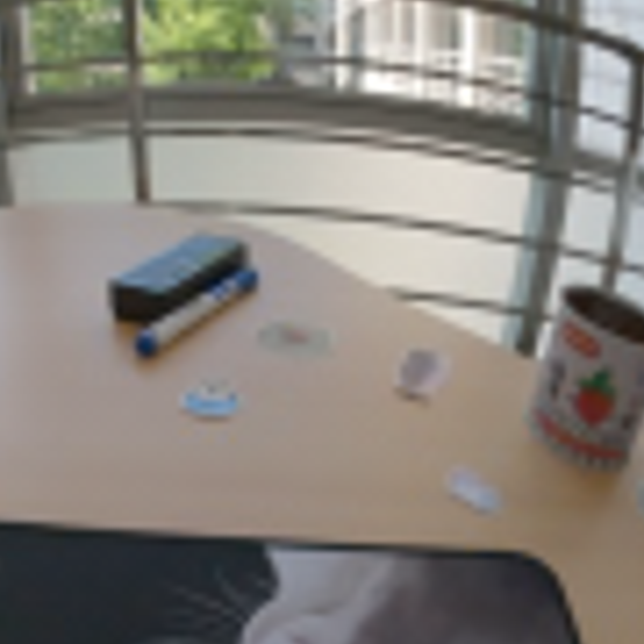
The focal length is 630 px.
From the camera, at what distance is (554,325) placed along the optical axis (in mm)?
351

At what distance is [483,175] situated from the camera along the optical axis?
5.397ft

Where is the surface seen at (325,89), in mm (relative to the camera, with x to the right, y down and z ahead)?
(38, -615, 1563)

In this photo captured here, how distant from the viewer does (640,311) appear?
356 millimetres

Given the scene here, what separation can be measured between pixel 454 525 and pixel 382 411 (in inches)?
3.80

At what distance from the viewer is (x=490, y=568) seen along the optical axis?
259 mm

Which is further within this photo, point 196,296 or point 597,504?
point 196,296

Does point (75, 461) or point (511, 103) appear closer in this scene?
point (75, 461)

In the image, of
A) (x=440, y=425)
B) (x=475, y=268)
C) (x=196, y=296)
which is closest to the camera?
(x=440, y=425)

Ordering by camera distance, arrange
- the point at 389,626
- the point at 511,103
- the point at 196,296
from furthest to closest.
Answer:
the point at 511,103, the point at 196,296, the point at 389,626

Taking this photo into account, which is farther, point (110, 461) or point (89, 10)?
point (89, 10)

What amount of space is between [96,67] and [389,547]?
1.614m

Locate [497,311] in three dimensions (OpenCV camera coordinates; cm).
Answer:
(51.5, -5.5, 180.0)

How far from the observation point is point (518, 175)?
64.87 inches

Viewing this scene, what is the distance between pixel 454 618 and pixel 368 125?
1.522m

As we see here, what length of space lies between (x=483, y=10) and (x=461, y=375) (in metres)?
1.304

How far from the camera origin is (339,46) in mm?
1504

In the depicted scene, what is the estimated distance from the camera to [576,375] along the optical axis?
33.3 centimetres

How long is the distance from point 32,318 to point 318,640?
13.41 inches

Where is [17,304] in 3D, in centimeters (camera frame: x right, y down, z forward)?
(-24.1, -2.4, 46.8)

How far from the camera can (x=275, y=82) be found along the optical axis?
154.6cm

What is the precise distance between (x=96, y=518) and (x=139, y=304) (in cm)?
19.9

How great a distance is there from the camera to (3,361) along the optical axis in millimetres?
383
